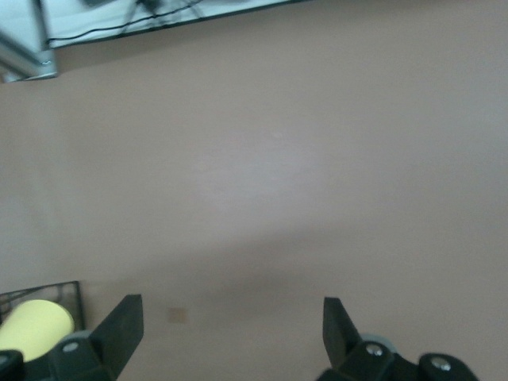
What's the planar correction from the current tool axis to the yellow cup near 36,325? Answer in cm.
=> To line the gripper up with the yellow cup near 36,325 in its own frame, it should move 25.4 cm to the left and 12.5 cm down.
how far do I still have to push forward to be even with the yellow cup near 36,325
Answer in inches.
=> About 7.6 in.
